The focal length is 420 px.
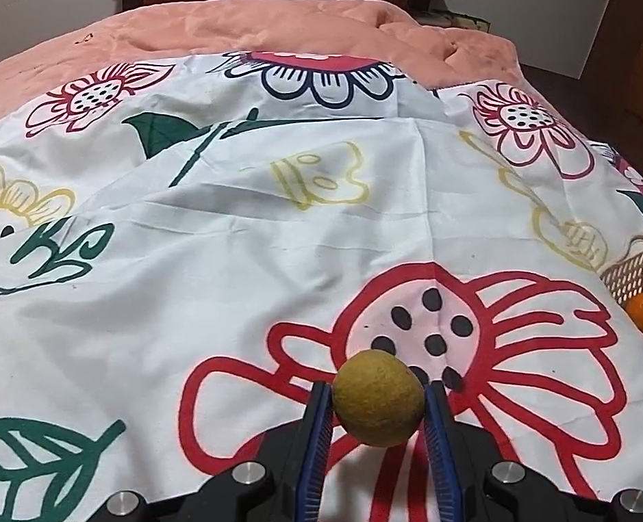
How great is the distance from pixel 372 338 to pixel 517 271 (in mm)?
90

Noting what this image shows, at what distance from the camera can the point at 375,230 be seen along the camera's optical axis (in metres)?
0.234

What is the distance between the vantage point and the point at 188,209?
8.76 inches

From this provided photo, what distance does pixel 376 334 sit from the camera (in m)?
0.183

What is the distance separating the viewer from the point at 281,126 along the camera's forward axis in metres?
0.305

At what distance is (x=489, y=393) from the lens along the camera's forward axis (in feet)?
0.525

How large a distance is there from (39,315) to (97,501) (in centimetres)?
8.0

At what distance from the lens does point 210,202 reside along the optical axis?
8.90 inches

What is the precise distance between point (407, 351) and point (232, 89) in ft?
1.025

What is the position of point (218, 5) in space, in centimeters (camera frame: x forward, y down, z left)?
(84.2, -60.0, 25.8)

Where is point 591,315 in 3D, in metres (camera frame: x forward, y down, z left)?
(0.183, 0.026, -0.138)

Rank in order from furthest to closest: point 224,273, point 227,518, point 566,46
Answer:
1. point 566,46
2. point 224,273
3. point 227,518

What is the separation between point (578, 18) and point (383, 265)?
3.504 metres

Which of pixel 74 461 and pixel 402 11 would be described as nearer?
pixel 74 461

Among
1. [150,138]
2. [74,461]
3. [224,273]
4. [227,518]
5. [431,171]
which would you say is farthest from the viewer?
[150,138]

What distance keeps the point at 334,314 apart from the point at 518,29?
326.3 centimetres

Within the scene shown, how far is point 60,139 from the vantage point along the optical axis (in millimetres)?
386

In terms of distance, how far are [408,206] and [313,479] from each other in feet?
0.615

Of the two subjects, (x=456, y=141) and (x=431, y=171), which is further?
(x=456, y=141)

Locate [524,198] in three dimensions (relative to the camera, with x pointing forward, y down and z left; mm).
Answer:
(253, -44, -133)

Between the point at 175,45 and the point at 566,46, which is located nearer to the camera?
the point at 175,45

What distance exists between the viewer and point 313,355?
6.86 inches

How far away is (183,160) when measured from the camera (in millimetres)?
283
